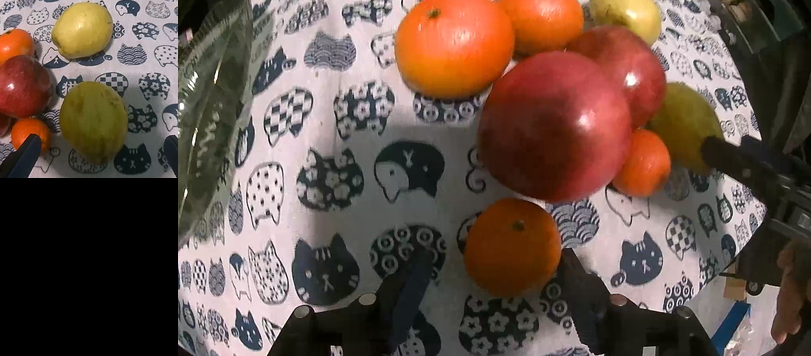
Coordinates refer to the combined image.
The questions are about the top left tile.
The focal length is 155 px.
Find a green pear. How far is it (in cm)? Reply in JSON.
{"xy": [93, 122], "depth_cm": 11.9}
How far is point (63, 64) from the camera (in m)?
0.206
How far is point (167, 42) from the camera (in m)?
0.205
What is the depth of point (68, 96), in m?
0.137
